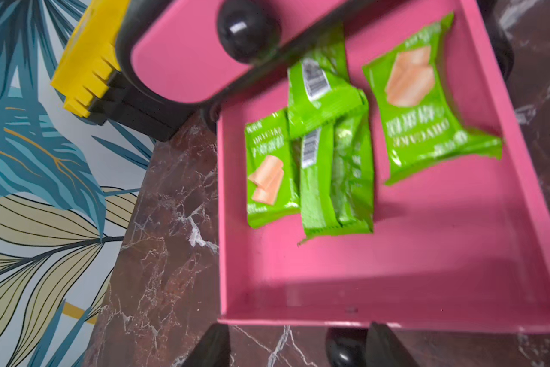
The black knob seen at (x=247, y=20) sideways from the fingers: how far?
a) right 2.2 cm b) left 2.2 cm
b
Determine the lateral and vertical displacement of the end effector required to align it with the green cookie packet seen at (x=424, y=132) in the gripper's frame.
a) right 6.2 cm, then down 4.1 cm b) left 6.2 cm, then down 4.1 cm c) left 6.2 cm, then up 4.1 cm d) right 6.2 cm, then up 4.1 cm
d
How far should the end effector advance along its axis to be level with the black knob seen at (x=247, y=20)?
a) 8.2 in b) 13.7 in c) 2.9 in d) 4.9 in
c
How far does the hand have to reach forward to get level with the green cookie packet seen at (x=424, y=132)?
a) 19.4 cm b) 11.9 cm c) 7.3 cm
c
